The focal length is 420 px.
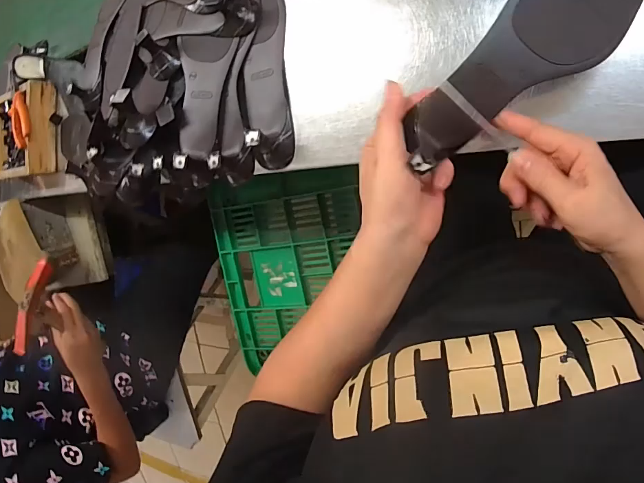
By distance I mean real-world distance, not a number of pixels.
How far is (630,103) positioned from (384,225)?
0.256 meters

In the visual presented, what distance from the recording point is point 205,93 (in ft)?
1.402

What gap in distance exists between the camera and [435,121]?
300mm

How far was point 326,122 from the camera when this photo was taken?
1.345ft

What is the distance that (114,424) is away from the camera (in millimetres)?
616

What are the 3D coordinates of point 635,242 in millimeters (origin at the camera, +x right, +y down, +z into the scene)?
(220, 9, 241)

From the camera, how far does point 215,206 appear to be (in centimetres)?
76.1

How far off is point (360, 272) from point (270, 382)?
0.143 metres

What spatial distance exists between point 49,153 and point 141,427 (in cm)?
62.5

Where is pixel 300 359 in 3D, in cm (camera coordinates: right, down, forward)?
(-2.1, 10.2, 35.6)

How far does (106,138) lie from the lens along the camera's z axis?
1.648 feet

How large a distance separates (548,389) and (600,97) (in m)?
0.267

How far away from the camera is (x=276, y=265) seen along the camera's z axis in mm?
741

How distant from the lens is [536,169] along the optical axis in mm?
268

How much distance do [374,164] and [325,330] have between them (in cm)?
14.0

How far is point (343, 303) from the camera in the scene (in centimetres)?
33.4

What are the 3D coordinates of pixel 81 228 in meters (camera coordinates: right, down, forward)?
(-0.519, -0.008, 0.799)
